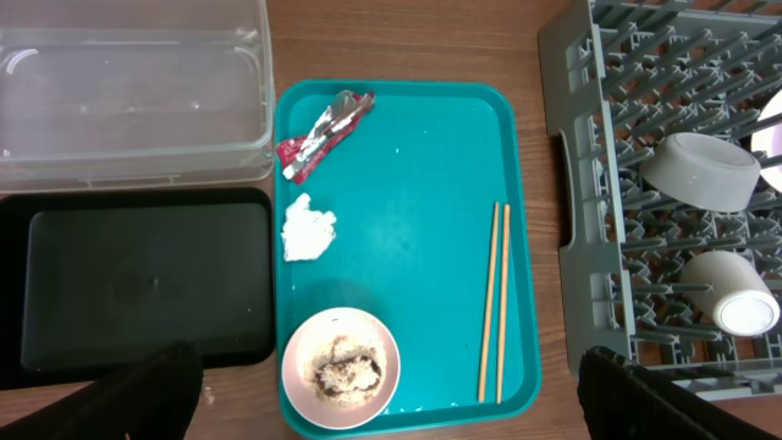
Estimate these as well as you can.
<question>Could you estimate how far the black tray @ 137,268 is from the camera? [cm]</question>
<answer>43.1cm</answer>
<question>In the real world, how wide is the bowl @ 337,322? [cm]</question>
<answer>12.1cm</answer>
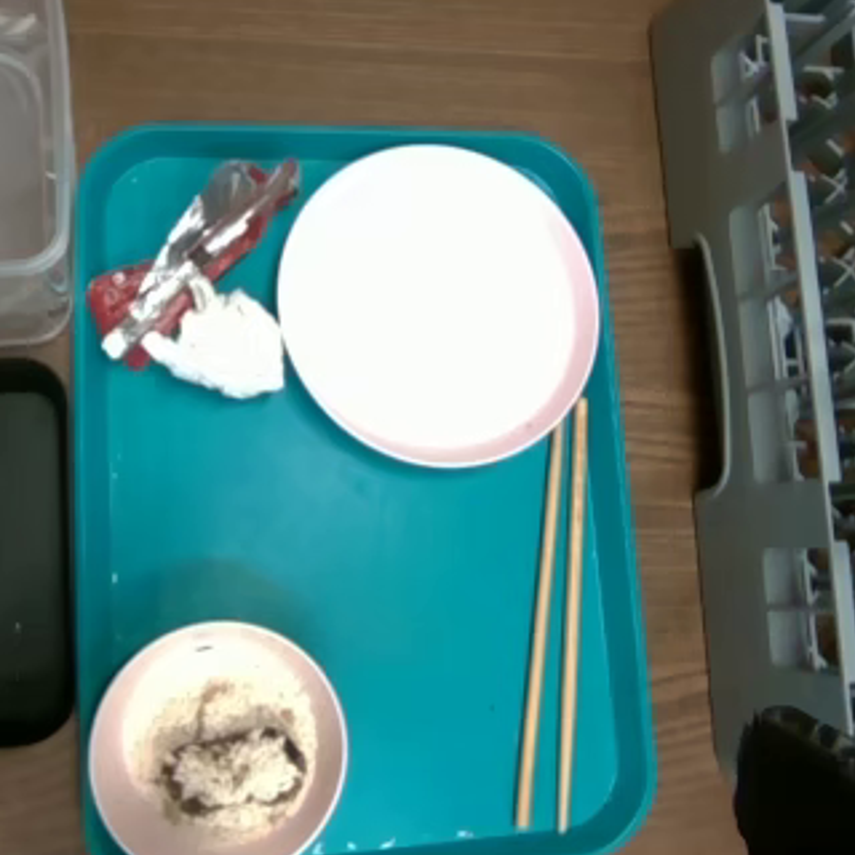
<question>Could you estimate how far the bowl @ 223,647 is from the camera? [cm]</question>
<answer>43.1cm</answer>
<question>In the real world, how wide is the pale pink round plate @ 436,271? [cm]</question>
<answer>18.5cm</answer>
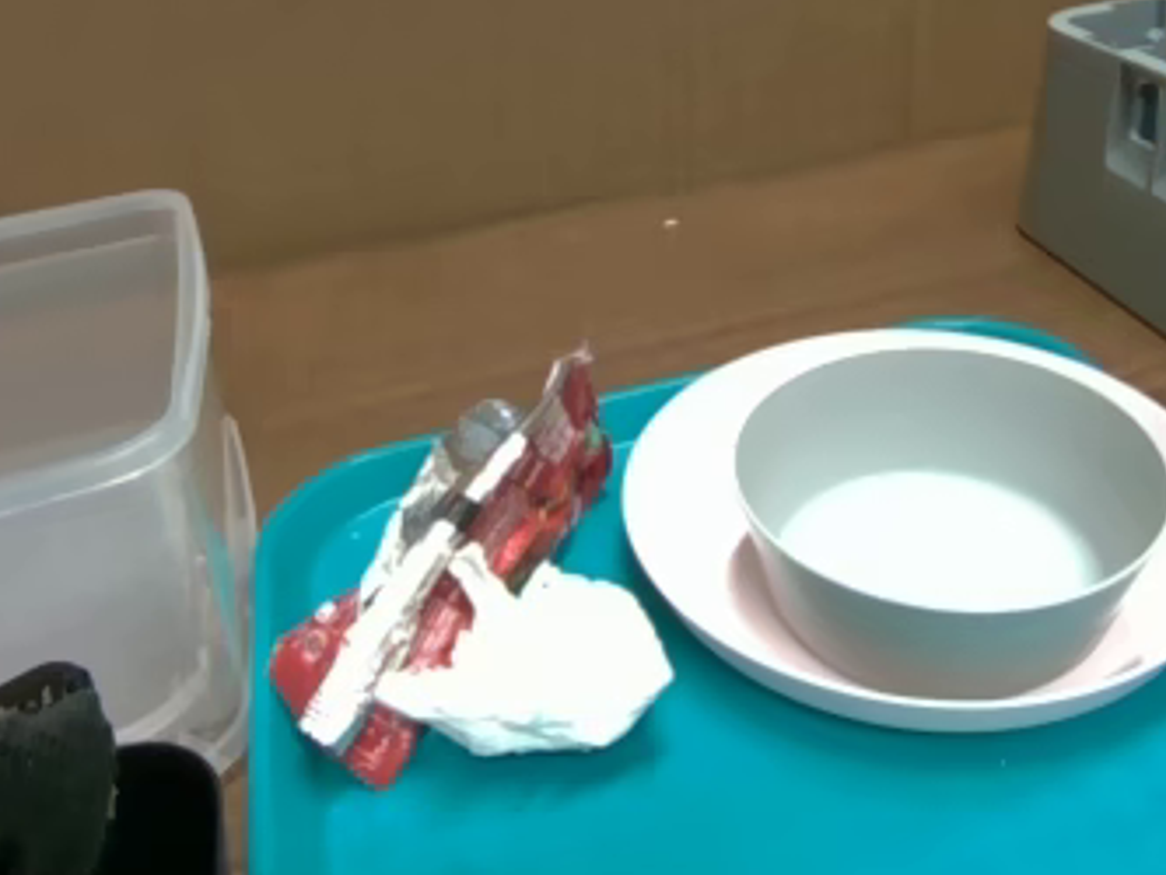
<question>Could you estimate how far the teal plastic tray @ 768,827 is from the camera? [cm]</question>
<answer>27.9cm</answer>
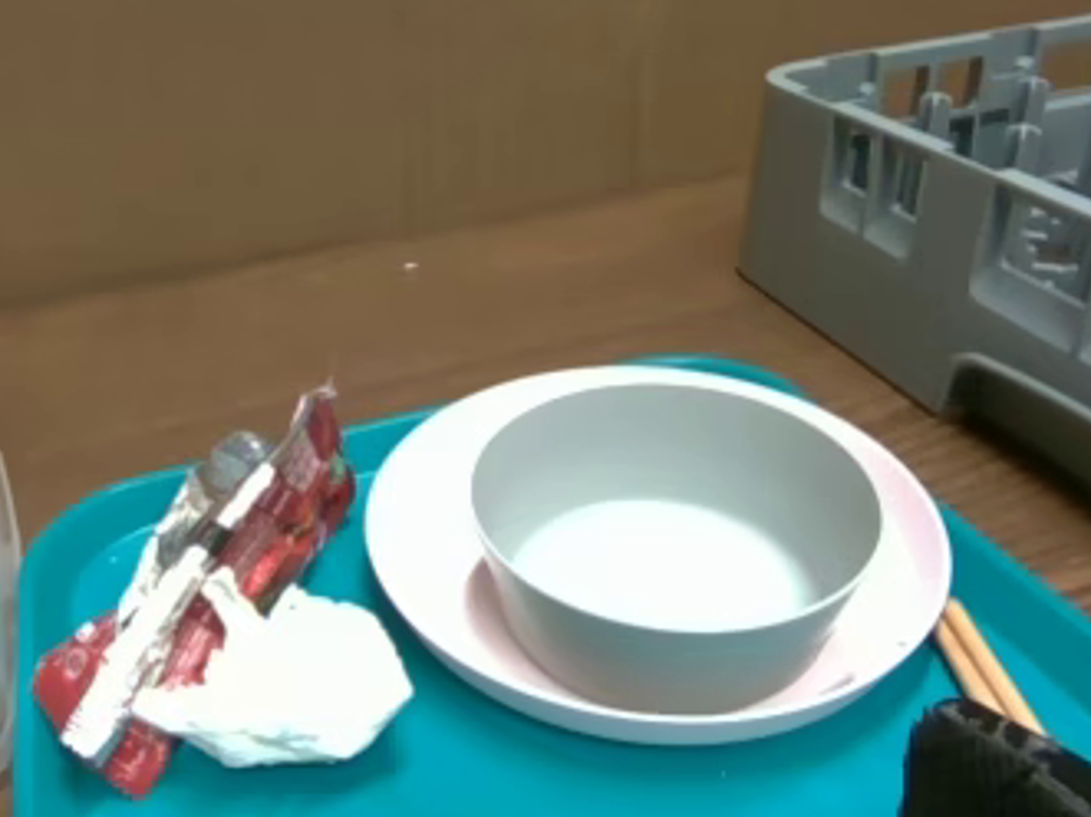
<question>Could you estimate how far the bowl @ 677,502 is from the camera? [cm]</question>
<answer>37.6cm</answer>
